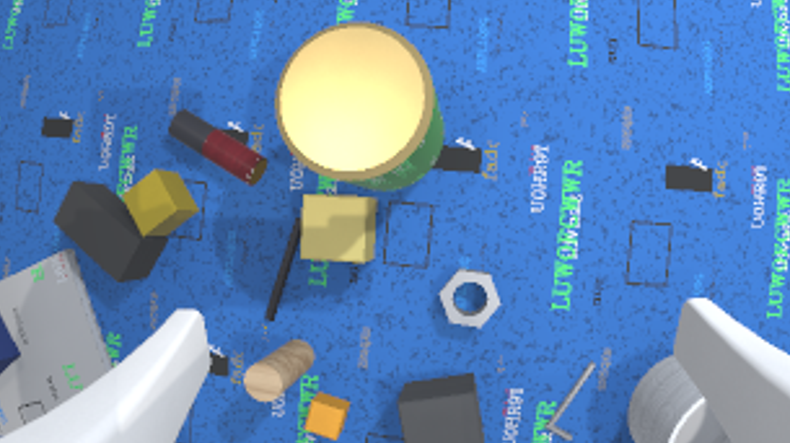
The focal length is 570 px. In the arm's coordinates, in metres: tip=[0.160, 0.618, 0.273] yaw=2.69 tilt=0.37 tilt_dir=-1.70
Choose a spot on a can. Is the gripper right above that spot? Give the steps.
Can: at (361, 107)
Going straight down, the gripper lands at: (462, 259)
Offset right in the image: about -0.042 m
Offset up in the image: about 0.075 m
Image right, in the arm's axes = (cos(yaw), sin(yaw)) = (cos(2.69), sin(2.69)) = (-0.900, 0.436)
Image up, in the arm's axes = (-sin(yaw), cos(yaw)) = (-0.436, -0.900)
Move = offset right * image right + offset up * image up = -0.042 * (-0.900, 0.436) + 0.075 * (-0.436, -0.900) = (0.005, -0.086) m
Goal = tip + move = (0.160, 0.618) + (0.005, -0.086) = (0.165, 0.532) m
Distance to move = sqrt(0.005^2 + (-0.086)^2) = 0.086 m
Lined up (within 0.02 m)? 0.086 >= 0.02, so no
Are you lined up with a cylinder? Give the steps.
Cylinder: at (278, 371)
Going straight down, the gripper lands at: (462, 259)
Offset right in the image: about -0.098 m
Offset up in the image: about -0.057 m
Image right, in the arm's axes = (cos(yaw), sin(yaw)) = (cos(2.69), sin(2.69)) = (-0.900, 0.436)
Image up, in the arm's axes = (-sin(yaw), cos(yaw)) = (-0.436, -0.900)
Move = offset right * image right + offset up * image up = -0.098 * (-0.900, 0.436) + (-0.057) * (-0.436, -0.900) = (0.113, 0.009) m
Goal = tip + move = (0.160, 0.618) + (0.113, 0.009) = (0.273, 0.627) m
Distance to move = sqrt(0.113^2 + 0.009^2) = 0.113 m
Lined up (within 0.02 m)? 0.113 >= 0.02, so no
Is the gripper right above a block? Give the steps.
Block: at (338, 229)
Going straight down, the gripper lands at: (462, 259)
Offset right in the image: about -0.070 m
Offset up in the image: about 0.021 m
Image right, in the arm's axes = (cos(yaw), sin(yaw)) = (cos(2.69), sin(2.69)) = (-0.900, 0.436)
Image up, in the arm's axes = (-sin(yaw), cos(yaw)) = (-0.436, -0.900)
Move = offset right * image right + offset up * image up = -0.070 * (-0.900, 0.436) + 0.021 * (-0.436, -0.900) = (0.054, -0.049) m
Goal = tip + move = (0.160, 0.618) + (0.054, -0.049) = (0.214, 0.569) m
Distance to move = sqrt(0.054^2 + (-0.049)^2) = 0.073 m
Lined up (within 0.02 m)? 0.073 >= 0.02, so no
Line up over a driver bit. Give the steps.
Driver bit: at (283, 270)
Going straight down, the gripper lands at: (462, 259)
Offset right in the image: about -0.113 m
Offset up in the image: about -0.007 m
Image right, in the arm's axes = (cos(yaw), sin(yaw)) = (cos(2.69), sin(2.69)) = (-0.900, 0.436)
Image up, in the arm's axes = (-sin(yaw), cos(yaw)) = (-0.436, -0.900)
Move = offset right * image right + offset up * image up = -0.113 * (-0.900, 0.436) + (-0.007) * (-0.436, -0.900) = (0.105, -0.043) m
Goal = tip + move = (0.160, 0.618) + (0.105, -0.043) = (0.265, 0.575) m
Distance to move = sqrt(0.105^2 + (-0.043)^2) = 0.113 m
Lined up before the move (within 0.02 m)? 0.113 >= 0.02, so no
